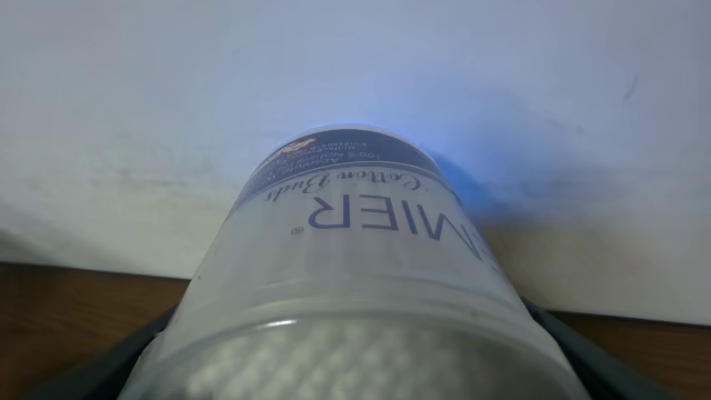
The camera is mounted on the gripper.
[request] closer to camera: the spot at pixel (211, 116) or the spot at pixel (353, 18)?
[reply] the spot at pixel (353, 18)
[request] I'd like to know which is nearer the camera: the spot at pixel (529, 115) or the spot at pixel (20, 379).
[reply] the spot at pixel (529, 115)
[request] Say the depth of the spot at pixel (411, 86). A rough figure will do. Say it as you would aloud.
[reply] one hundred fifty-three millimetres
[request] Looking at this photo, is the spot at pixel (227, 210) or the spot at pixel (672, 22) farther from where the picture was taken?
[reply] the spot at pixel (227, 210)
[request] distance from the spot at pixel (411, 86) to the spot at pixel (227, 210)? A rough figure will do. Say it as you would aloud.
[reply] one hundred sixty millimetres
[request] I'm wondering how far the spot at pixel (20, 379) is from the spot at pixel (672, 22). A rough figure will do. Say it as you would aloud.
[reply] five hundred eighteen millimetres
